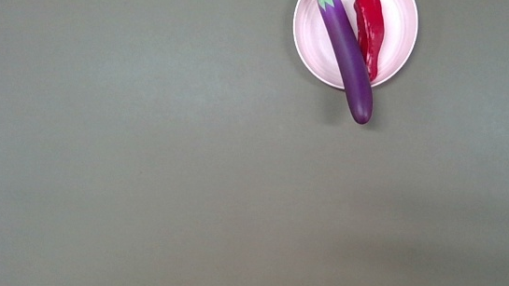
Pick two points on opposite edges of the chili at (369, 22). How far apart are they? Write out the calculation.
Actual size ~ 4.0 cm
Edges: (357, 25), (382, 20)
Size in the image = sqrt((382 - 357)**2 + (25 - 20)**2) = 25 px
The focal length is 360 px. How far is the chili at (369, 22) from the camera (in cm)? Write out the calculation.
Distance = focal length * actual size / size in the image = 360 * 4.0 / 25 = 57.6 cm
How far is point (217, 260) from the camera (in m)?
0.677
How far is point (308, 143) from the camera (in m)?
0.634
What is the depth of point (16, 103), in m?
0.641
